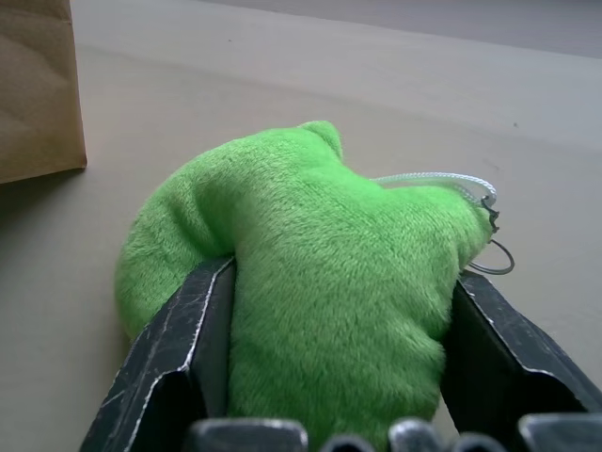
Camera distance of the surface at (411, 126) in cm? No need to be exact. Number only.
=> 15
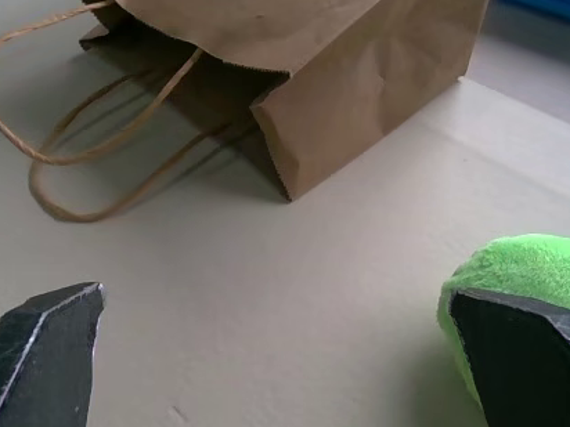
Camera distance of the surface at (105, 94) in cm? No need to be exact. Number only.
=> 32
